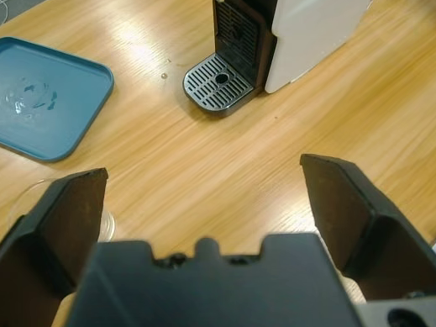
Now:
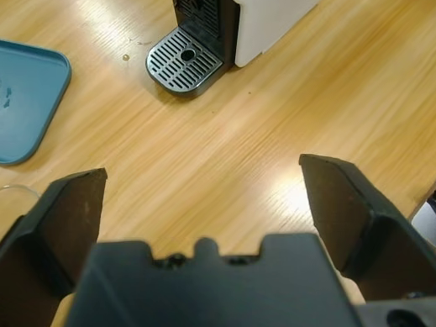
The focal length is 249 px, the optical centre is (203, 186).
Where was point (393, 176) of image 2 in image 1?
[411, 208]
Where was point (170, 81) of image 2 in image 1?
[204, 100]
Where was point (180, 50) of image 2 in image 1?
[215, 74]
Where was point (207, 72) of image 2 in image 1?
[239, 95]
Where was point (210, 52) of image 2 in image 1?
[243, 77]
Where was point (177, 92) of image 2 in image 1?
[209, 110]
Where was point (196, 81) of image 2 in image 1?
[227, 102]
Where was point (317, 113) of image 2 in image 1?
[339, 141]
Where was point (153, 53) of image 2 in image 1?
[190, 74]
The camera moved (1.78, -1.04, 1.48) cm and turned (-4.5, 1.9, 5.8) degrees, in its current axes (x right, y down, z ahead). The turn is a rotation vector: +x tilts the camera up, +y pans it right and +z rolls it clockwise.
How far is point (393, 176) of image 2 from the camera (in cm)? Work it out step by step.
In image 1: (411, 208)
Lens distortion: small
Corrected for the turn = (411, 208) rotated by (4.5, -1.9, -5.8) degrees = (397, 168)
Shift in y = 168 - 176 = -8 px, too small to triangulate
Estimated depth ~ 29.8 cm
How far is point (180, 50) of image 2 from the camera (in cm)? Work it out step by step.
In image 1: (215, 74)
Lens distortion: small
Corrected for the turn = (215, 74) rotated by (4.5, -1.9, -5.8) degrees = (194, 49)
Shift in x = 194 - 180 = 14 px
Pixels from centre = 194 - 203 = -9 px
Depth = (focal length * move right - pixels from centre * move ahead) / shift = (249 * 1.78 - (-9) * 1.48) / 14 = (443.22 - (-13.32)) / 14 = 456.54 / 14 = 32.6 cm
